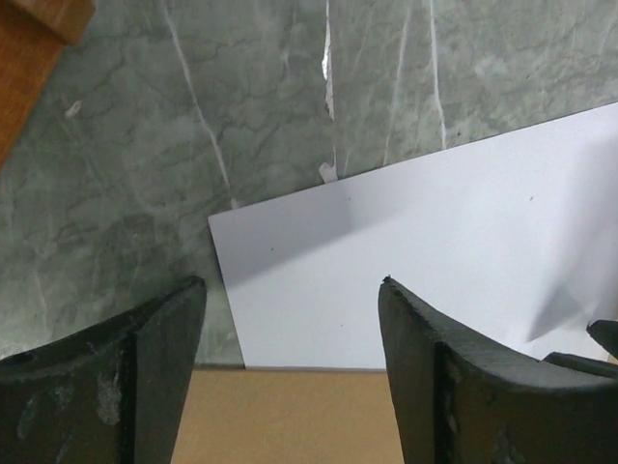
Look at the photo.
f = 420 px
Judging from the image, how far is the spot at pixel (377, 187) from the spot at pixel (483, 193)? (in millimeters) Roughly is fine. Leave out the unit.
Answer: 65
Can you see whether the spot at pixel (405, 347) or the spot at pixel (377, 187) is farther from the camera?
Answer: spot at pixel (377, 187)
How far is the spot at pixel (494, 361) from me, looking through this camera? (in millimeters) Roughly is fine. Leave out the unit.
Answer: 77
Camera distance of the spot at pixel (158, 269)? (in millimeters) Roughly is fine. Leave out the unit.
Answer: 144
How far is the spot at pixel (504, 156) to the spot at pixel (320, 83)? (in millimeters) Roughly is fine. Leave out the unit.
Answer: 107
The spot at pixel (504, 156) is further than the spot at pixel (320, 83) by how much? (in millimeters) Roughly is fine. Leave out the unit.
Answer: 53
